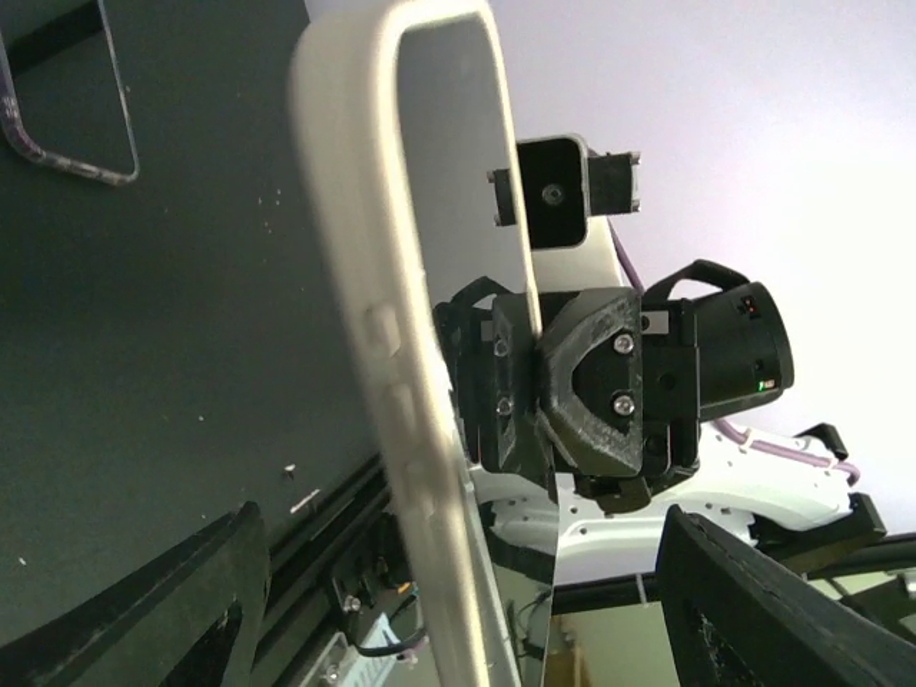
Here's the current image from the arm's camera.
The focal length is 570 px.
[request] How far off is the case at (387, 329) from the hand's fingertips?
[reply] Around 4.0 centimeters
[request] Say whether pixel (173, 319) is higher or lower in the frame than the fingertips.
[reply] Higher
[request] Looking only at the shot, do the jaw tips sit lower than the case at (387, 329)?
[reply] Yes
